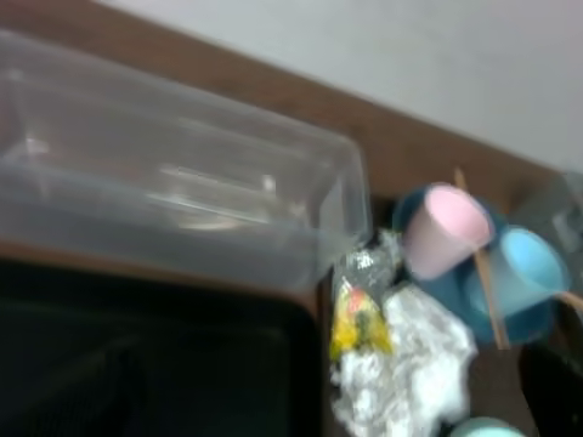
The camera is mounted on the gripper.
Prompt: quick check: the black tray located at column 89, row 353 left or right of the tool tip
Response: left

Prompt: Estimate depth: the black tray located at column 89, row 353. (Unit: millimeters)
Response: 270

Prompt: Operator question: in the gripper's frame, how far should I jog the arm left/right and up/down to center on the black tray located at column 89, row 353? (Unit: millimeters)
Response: left by 171, then down by 131

